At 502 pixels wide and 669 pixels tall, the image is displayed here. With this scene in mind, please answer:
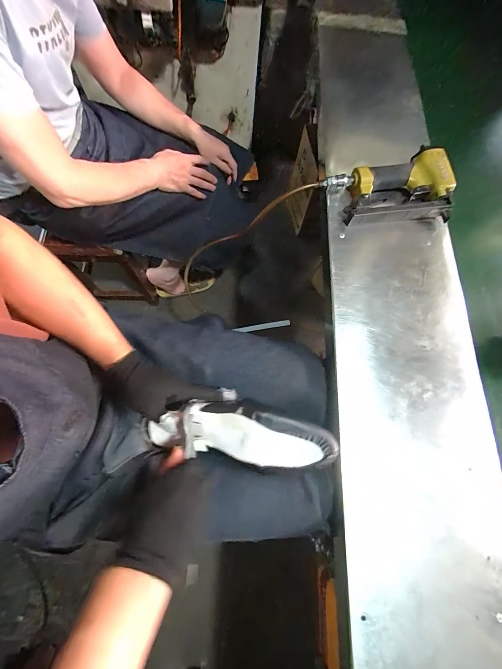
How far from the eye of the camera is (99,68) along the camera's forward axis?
0.639 meters

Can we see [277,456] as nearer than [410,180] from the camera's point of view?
Yes

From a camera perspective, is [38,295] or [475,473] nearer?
[38,295]

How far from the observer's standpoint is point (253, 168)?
125.1 centimetres

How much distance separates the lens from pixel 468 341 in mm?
433

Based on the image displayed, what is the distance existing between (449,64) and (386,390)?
0.876 m

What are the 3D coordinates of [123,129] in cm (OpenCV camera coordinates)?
(-33.5, -53.9, 71.4)

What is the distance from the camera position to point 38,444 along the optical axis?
268 mm

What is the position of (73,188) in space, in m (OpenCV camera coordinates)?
(-0.316, -0.260, 0.486)

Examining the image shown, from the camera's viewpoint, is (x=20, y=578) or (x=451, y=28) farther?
(x=20, y=578)

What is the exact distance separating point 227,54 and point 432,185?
930 millimetres

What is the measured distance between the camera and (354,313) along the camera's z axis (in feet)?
1.416

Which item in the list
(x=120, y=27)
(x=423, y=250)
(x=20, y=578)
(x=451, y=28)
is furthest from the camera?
(x=20, y=578)

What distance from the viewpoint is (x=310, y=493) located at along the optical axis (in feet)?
1.188

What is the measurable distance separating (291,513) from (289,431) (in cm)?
11.7

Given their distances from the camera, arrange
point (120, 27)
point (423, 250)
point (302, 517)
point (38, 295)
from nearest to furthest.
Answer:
point (38, 295) → point (302, 517) → point (423, 250) → point (120, 27)

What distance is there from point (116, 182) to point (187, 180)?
194 mm

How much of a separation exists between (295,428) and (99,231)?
704mm

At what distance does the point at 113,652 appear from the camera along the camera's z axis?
7.77 inches

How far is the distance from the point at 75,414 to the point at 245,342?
0.809 feet

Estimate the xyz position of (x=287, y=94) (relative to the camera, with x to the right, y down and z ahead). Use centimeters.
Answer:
(13.5, -88.3, 100.2)

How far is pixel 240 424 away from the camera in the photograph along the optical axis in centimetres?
36.3

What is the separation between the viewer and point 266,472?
1.189ft
